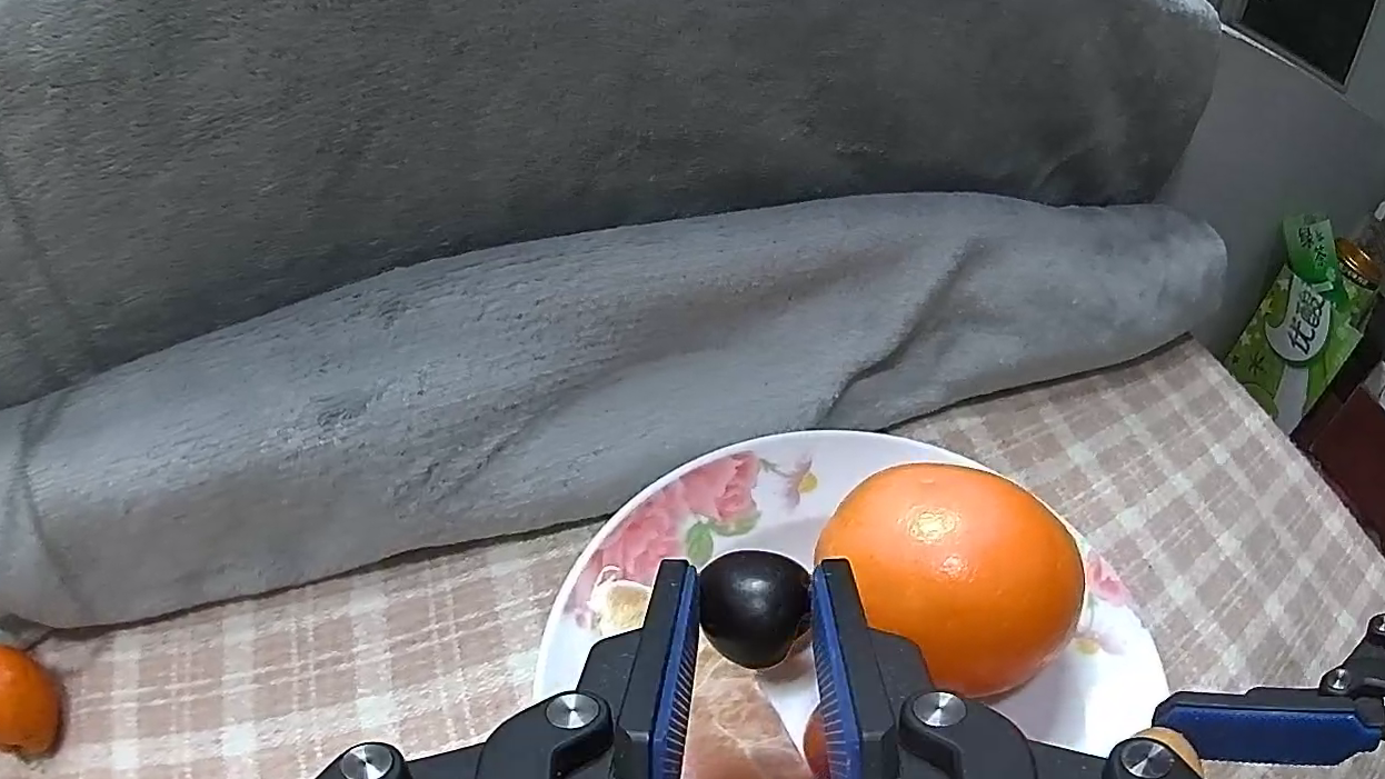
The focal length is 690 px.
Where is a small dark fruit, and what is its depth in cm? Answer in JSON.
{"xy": [755, 609], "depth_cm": 11.8}
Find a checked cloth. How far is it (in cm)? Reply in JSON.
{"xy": [247, 735], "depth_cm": 14.3}
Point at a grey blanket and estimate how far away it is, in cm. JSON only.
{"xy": [502, 157], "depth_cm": 18.3}
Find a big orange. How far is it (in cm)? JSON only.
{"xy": [953, 579], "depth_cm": 15.6}
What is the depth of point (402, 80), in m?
0.151
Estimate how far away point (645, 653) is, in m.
0.093
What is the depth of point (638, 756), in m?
0.074
